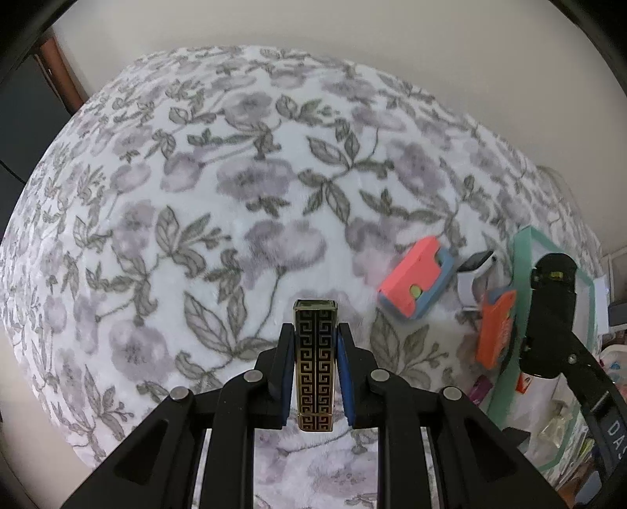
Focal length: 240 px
> From the camera's point of view, which is nearer: the flowered blanket located at (220, 204) or the pink-and-blue case located at (417, 284)?
the pink-and-blue case
> Guess how far the spot at pixel (475, 165) is from the lens. In centimeters, please.
23.7 centimetres
> How far is the slim black-and-gold patterned case located at (316, 360) to the pink-and-blue case located at (417, 284) in centimeters?
10.7 centimetres
> Estimate the camera's range to the spot at pixel (136, 209). In centimeters, please.
19.7 centimetres
> which is nearer, the spot at pixel (493, 383) or the slim black-and-gold patterned case located at (316, 360)
the slim black-and-gold patterned case located at (316, 360)
> camera to the spot at pixel (262, 64) longer than camera to the spot at pixel (194, 253)?
yes
